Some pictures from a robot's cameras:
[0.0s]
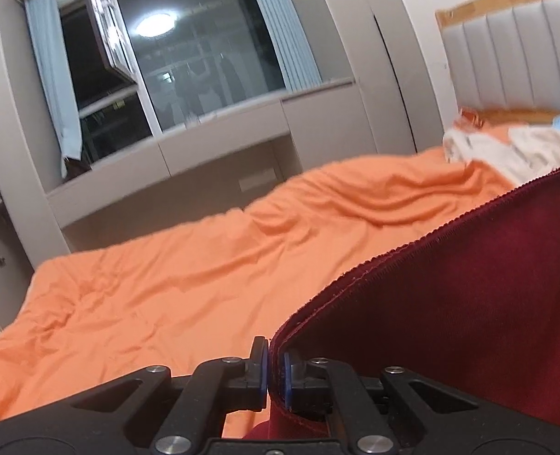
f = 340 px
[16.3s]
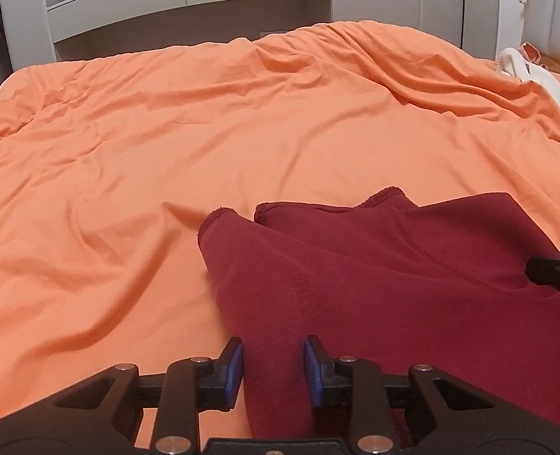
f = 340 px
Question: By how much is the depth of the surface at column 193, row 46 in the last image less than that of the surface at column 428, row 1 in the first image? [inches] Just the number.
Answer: 29.7

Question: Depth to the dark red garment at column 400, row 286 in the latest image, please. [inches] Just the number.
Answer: 7.7

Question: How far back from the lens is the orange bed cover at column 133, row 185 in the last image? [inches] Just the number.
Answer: 16.0

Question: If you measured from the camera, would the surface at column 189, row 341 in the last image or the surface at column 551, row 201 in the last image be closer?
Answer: surface at column 189, row 341 in the last image

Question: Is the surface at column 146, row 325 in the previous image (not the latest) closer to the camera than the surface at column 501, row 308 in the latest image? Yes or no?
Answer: No.

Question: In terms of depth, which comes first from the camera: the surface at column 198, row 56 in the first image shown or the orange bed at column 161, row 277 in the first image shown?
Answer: orange bed at column 161, row 277 in the first image shown

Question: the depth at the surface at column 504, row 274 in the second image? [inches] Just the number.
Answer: 8.4

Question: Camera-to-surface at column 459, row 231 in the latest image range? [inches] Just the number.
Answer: 10.0

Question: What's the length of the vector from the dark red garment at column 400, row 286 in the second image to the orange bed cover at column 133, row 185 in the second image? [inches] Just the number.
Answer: 13.5

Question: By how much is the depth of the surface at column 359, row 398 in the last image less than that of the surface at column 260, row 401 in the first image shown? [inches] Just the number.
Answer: 0.8

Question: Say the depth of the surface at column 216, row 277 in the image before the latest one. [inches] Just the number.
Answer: 33.9

